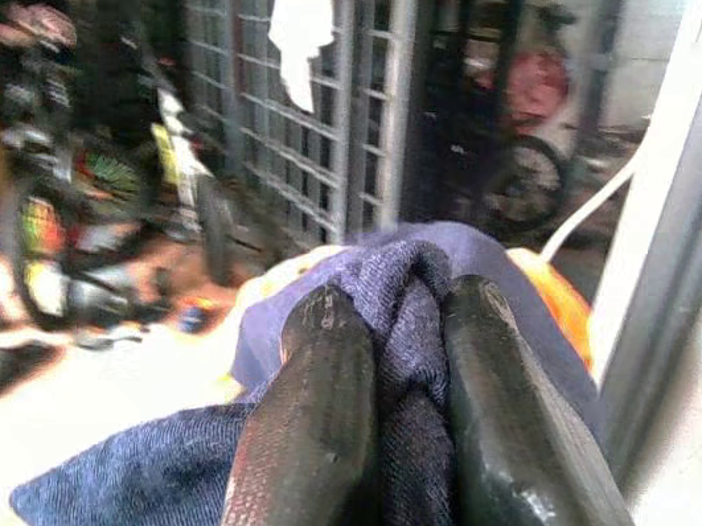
> Say the depth of the surface at (388,202). No need to be exact.
Roughly 1.28m from the viewpoint.
> Which is nearest the camera out of the surface at (382,262) and the surface at (690,428)?
The surface at (382,262) is closer to the camera.
> Camera-to-surface at (623,387) range? No need to be exact.
It's roughly 0.82m from the lens.
> Distance of the surface at (397,127) from the lens? No need to be exact.
I'd say 1.21m.
> Depth check: is the surface at (429,385) in front of the surface at (694,395) from the camera's point of view? Write 1 for yes and 0 for no.
1
